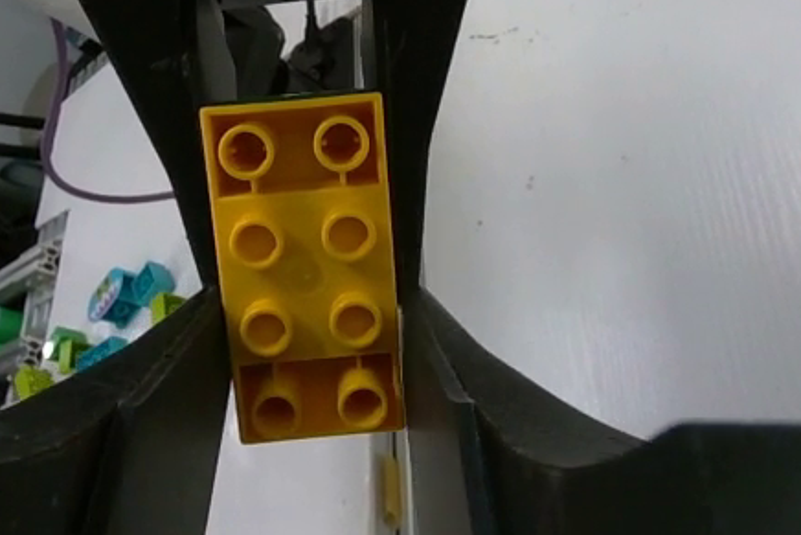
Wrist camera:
For this image, determine the depth of the yellow lego at pixel (x=294, y=166). No need to be exact.
Answer: Estimated at 13 cm.
Planning a pinch grasp on the yellow lego at pixel (x=294, y=166): how wide is it? No need to be exact.
Answer: Best guess: 3 cm.
How long is the yellow lego at pixel (x=294, y=166) please? No need to be exact.
Answer: I'd say 6 cm.
